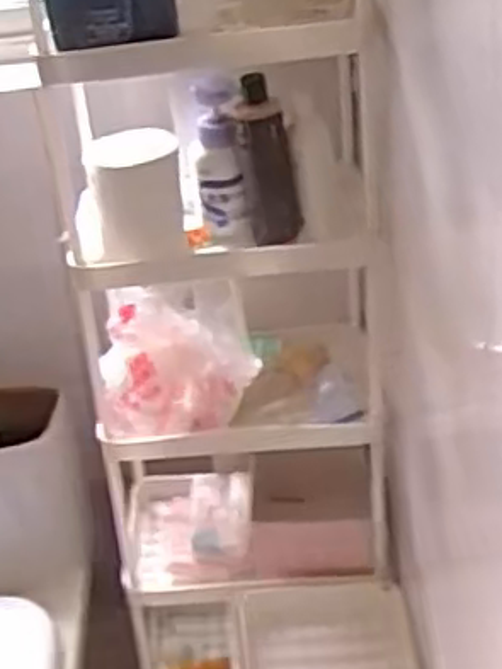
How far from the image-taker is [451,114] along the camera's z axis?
41.19 inches

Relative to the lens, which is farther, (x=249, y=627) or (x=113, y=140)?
(x=249, y=627)

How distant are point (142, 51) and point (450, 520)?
0.744 m

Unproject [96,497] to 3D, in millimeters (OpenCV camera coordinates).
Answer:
(-255, 264, 1678)

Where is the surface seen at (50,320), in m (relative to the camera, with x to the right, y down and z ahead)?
(-0.328, -0.021, 1.633)

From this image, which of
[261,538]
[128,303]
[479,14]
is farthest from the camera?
[261,538]

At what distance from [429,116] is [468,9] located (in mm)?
114

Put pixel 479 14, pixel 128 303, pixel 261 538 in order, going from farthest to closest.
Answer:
1. pixel 261 538
2. pixel 128 303
3. pixel 479 14

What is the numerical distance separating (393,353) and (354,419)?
86 millimetres

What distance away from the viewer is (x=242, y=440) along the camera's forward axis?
115.7 centimetres

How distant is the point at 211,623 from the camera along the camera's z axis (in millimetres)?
1533

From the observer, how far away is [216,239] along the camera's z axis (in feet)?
3.684

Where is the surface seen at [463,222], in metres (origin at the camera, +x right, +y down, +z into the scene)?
(0.231, -0.123, 1.106)

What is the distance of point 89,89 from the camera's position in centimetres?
108.9

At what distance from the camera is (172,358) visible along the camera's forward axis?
1.177 m

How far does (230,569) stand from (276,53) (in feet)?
2.219

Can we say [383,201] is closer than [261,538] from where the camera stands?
Yes

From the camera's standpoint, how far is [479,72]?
1033 mm

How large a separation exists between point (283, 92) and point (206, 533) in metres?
0.592

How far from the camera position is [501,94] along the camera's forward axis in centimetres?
105.3

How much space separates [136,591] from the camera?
129.0cm

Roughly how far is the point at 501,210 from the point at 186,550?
57.3 cm
